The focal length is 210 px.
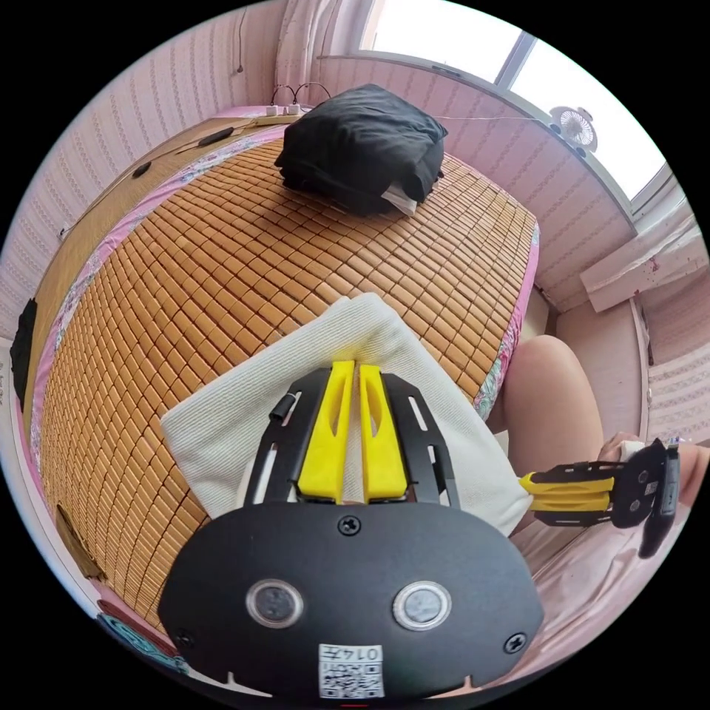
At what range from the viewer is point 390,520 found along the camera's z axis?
4.7 cm

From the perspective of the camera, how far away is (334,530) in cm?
4.4

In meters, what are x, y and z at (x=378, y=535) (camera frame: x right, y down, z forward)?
(0.006, 0.045, 0.043)

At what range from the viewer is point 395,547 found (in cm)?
4.0

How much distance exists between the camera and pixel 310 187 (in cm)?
29.2

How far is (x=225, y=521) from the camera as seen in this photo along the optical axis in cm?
4.2

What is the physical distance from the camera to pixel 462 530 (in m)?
0.042

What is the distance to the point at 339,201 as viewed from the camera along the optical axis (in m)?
0.301

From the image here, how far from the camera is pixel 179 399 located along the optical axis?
206 millimetres

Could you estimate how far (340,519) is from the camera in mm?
47
